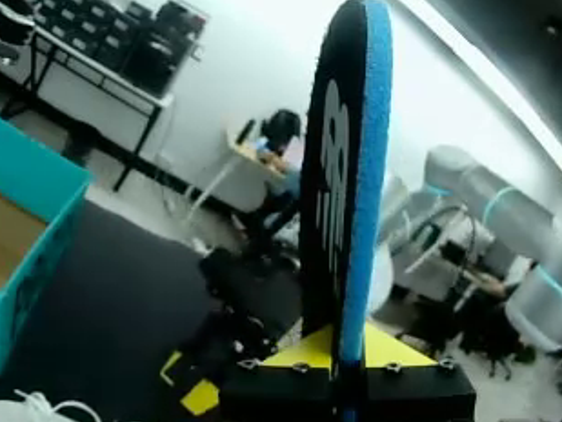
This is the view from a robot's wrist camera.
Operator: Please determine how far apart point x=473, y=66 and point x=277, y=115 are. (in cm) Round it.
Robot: I'd say 187 cm.
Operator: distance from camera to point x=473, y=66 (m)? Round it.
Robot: 3.03 m.
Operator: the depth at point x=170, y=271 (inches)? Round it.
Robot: Maybe 34 in.
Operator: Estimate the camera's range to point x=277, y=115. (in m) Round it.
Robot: Estimated at 3.15 m.
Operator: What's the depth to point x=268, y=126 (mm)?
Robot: About 3125 mm from the camera.
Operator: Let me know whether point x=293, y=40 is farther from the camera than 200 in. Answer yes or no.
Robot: No
